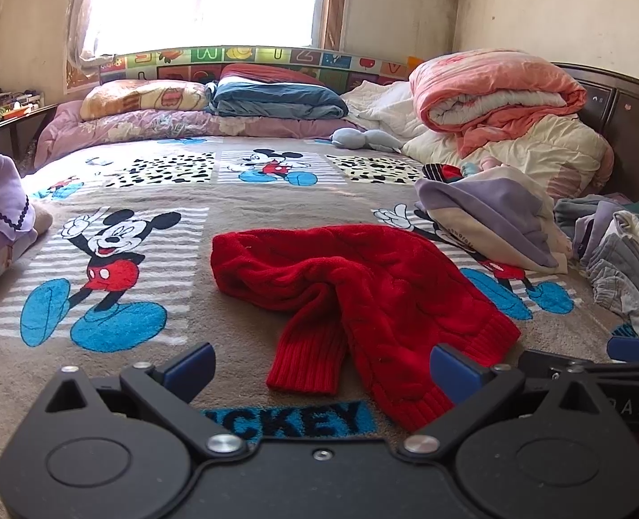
Say the depth of the surface at (245, 465).
A: 17.1 cm
B: 5.3 cm
C: 9.6 cm
Answer:
B: 5.3 cm
Is the surface at (358, 339) nearer to the point the photo was taken from than the surface at (171, 375)?
A: No
B: Yes
Answer:
A: No
How far into the scene is the surface at (511, 77), counting from the camera?
A: 252.9 cm
B: 79.9 cm
C: 142.1 cm
Answer:
B: 79.9 cm
